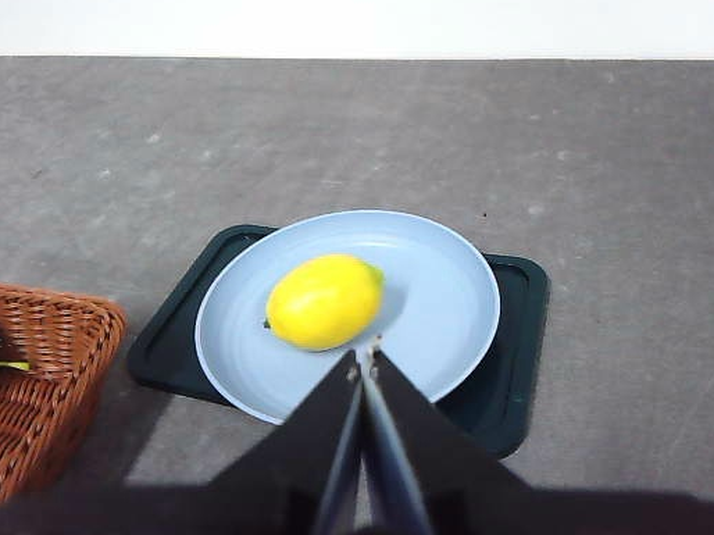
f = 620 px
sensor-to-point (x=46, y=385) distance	419 mm
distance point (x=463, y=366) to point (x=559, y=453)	70 mm
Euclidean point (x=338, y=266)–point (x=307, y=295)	28 mm
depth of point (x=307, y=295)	383 mm
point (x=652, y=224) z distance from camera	480 mm
